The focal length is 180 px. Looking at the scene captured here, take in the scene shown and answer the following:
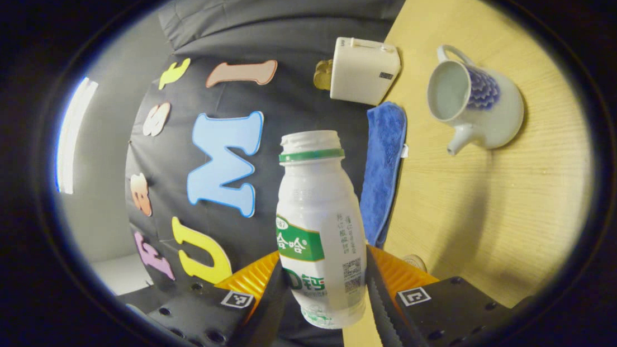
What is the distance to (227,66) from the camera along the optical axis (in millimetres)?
603

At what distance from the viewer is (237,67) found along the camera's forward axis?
23.48 inches

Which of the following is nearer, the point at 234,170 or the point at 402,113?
the point at 402,113

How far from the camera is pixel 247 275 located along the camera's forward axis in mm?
93

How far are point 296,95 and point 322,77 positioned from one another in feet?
0.511

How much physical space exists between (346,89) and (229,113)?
42.7cm

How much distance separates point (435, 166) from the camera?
215 mm

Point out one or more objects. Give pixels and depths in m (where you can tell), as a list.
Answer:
- table [500, 219]
- teapot [475, 104]
- blue cloth [384, 169]: 0.348 m
- white toaster [361, 70]: 0.352 m
- small round coaster [414, 261]
- water bottle [319, 231]

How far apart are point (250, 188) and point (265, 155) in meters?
0.132

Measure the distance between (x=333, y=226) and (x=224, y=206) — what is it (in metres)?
0.596

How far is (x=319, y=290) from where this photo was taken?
89mm

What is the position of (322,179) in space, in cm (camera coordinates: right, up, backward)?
(0.8, -0.4, -9.5)

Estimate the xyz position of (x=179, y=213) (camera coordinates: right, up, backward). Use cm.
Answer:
(-56.9, -19.8, -61.4)

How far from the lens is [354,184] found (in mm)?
555

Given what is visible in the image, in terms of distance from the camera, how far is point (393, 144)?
331 mm

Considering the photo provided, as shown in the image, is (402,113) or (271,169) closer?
(402,113)

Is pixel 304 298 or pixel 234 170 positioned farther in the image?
pixel 234 170

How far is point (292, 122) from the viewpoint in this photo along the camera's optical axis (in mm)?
565
